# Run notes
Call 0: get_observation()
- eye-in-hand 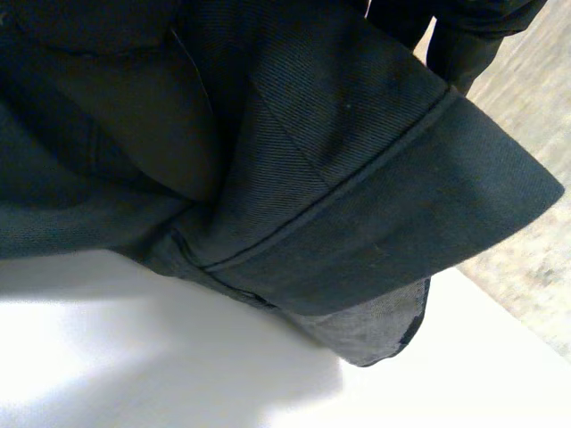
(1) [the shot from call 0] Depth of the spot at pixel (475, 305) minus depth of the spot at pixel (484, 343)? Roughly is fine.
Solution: The spot at pixel (475, 305) is more remote from the camera than the spot at pixel (484, 343) by 9 cm.
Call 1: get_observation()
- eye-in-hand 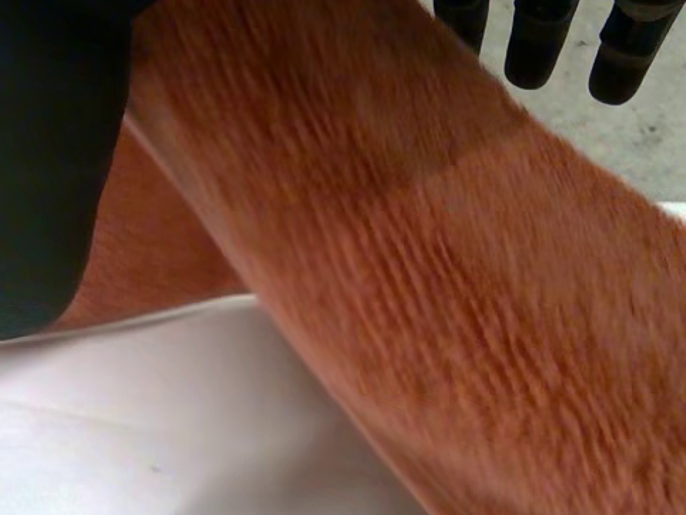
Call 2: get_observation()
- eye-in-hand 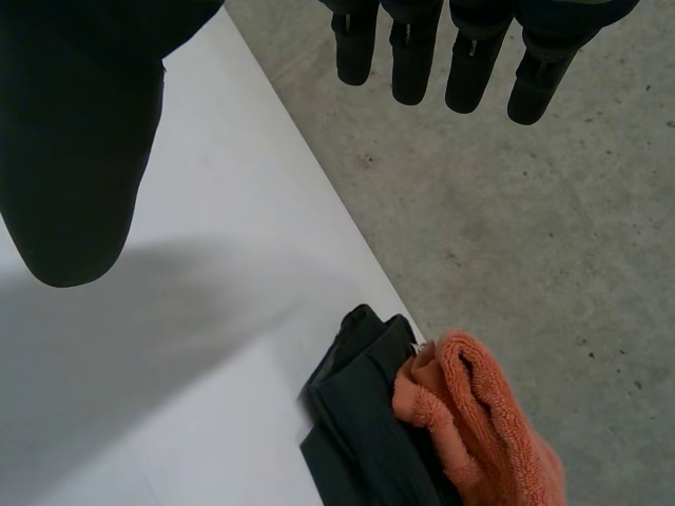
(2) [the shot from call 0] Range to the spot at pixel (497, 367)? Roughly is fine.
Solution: The distance from the camera to the spot at pixel (497, 367) is 29 cm.
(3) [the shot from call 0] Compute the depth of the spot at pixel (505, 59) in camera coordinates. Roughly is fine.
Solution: The spot at pixel (505, 59) is at a depth of 50 cm.
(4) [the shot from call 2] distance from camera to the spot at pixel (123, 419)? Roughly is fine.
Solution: The spot at pixel (123, 419) sits 18 cm from the camera.
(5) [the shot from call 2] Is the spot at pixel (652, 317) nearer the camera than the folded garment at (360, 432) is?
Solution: No.
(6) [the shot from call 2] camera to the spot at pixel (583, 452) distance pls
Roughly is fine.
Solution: The distance from the camera to the spot at pixel (583, 452) comes out to 64 cm.
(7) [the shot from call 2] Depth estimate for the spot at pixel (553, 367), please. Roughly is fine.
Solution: The spot at pixel (553, 367) has a depth from the camera of 64 cm.
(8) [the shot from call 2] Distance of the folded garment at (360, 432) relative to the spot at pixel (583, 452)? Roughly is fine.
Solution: The Euclidean distance from the spot at pixel (583, 452) to the folded garment at (360, 432) measures 56 cm.
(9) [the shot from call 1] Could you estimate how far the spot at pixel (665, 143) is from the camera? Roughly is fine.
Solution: The distance from the camera to the spot at pixel (665, 143) comes out to 59 cm.
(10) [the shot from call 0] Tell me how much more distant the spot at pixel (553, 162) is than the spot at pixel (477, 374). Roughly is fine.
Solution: The difference in camera distance, the spot at pixel (553, 162) minus the spot at pixel (477, 374), is 21 cm.
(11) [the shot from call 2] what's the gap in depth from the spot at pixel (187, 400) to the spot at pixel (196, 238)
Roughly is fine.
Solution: The distance from the camera to the spot at pixel (196, 238) exceeds that to the spot at pixel (187, 400) by 8 cm.
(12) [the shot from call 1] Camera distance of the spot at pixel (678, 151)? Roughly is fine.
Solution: The camera sees the spot at pixel (678, 151) at a depth of 59 cm.
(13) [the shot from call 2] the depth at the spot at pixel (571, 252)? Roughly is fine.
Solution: The spot at pixel (571, 252) sits 61 cm from the camera.
